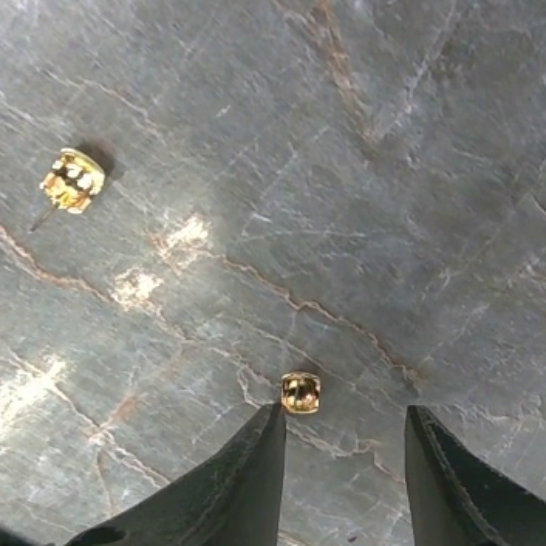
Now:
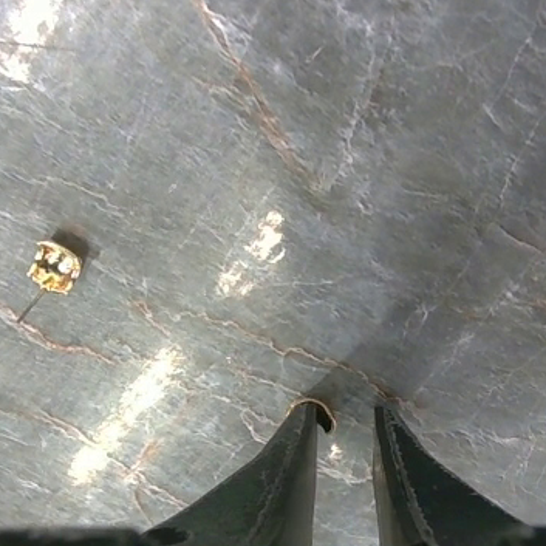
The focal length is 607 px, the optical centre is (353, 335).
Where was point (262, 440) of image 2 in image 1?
[252, 402]
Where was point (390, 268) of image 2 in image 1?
[424, 227]
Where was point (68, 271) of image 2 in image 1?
[87, 188]
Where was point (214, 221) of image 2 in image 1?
[257, 155]
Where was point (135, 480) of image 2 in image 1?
[101, 440]
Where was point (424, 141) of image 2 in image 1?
[482, 102]
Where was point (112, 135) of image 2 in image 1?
[169, 44]
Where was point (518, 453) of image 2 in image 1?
[505, 433]
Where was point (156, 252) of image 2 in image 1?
[187, 181]
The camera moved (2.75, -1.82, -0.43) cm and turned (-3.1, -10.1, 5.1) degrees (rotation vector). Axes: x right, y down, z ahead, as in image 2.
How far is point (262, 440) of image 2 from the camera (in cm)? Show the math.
Same point in image 1: (252, 402)
Lens distortion: small
With the camera's turn undone = (252, 402) rotated by (3.1, 10.1, -5.1) degrees = (365, 372)
Shift in x = 365 − 262 = 103 px
Pixels from centre = 365 − 353 = 12 px
Depth = (focal length × move right − pixels from centre × move ahead) / shift = (607 × 2.75 − 12 × (-0.43)) / 103 = (1669.25 − (-5.16)) / 103 = 1674.41 / 103 = 16.3 cm
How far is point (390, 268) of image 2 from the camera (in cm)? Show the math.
Same point in image 1: (424, 227)
Lens distortion: small
With the camera's turn undone = (424, 227) rotated by (3.1, 10.1, -5.1) degrees = (525, 177)
Shift in x = 525 − 390 = 135 px
Pixels from centre = 525 − 353 = 172 px
Depth = (focal length × move right − pixels from centre × move ahead) / shift = (607 × 2.75 − 172 × (-0.43)) / 135 = (1669.25 − (-73.96)) / 135 = 1743.21 / 135 = 12.9 cm
